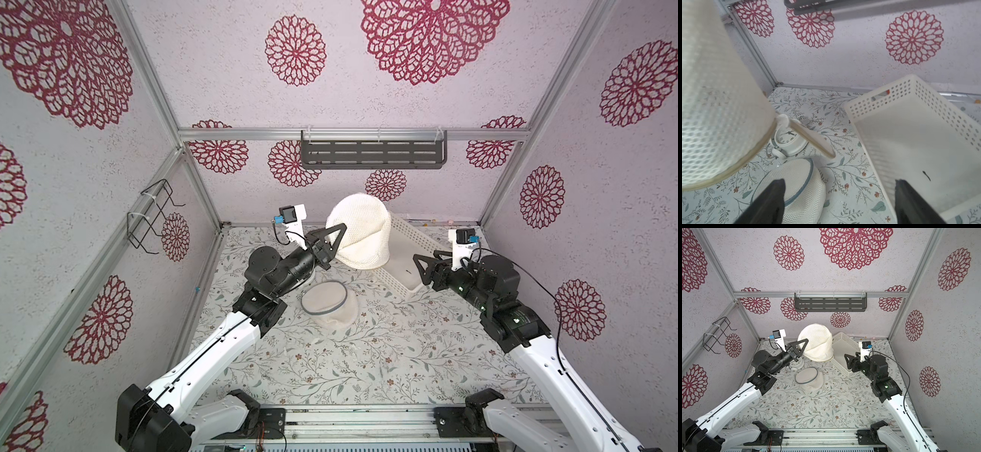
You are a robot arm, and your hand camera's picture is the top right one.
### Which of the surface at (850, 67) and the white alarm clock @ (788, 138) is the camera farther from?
the surface at (850, 67)

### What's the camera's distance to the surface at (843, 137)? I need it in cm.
approximately 54.5 cm

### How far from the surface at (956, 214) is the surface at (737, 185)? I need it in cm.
approximately 59.5 cm

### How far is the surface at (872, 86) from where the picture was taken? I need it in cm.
approximately 68.2 cm

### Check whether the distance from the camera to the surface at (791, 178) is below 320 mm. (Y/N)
N

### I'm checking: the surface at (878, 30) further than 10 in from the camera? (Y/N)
Y

